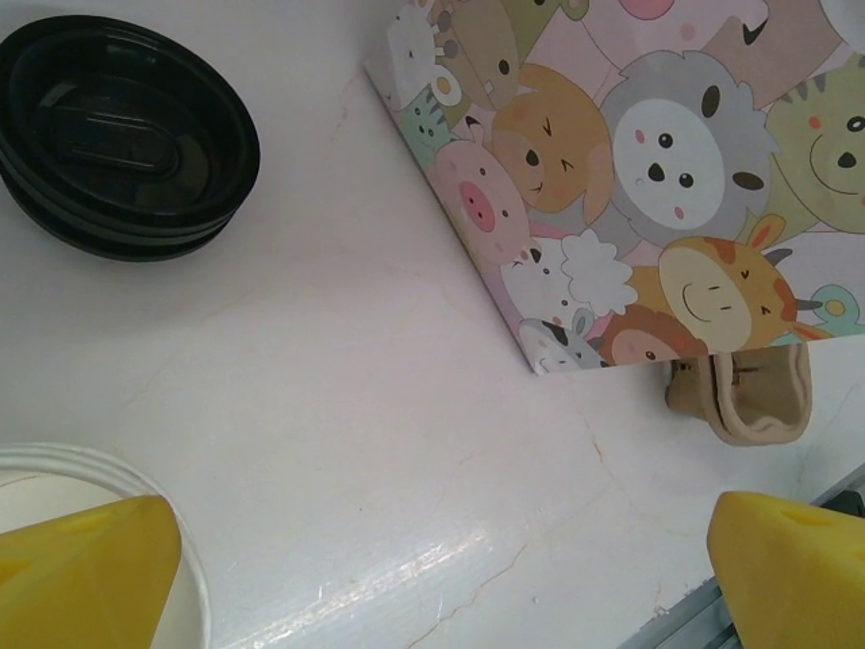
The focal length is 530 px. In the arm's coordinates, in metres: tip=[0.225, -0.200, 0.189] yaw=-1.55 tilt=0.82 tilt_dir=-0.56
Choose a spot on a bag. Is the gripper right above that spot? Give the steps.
Bag: at (649, 176)
Going straight down, the gripper lands at: (249, 471)
Gap right in the image: about 0.110 m
Gap up in the image: about 0.108 m
Image right, in the arm's axes = (cos(yaw), sin(yaw)) = (cos(-1.55), sin(-1.55)) = (0.021, -1.000)
Image up, in the arm's axes = (-sin(yaw), cos(yaw)) = (1.000, 0.021)
Move = gap right * image right + gap up * image up = 0.110 * (0.021, -1.000) + 0.108 * (1.000, 0.021) = (0.110, -0.108) m
New position = tip + move = (0.225, -0.200) + (0.110, -0.108) = (0.335, -0.308) m
Length of the move = sqrt(0.110^2 + (-0.108)^2) = 0.154 m
Lined up (within 0.02 m)? 0.154 >= 0.02, so no
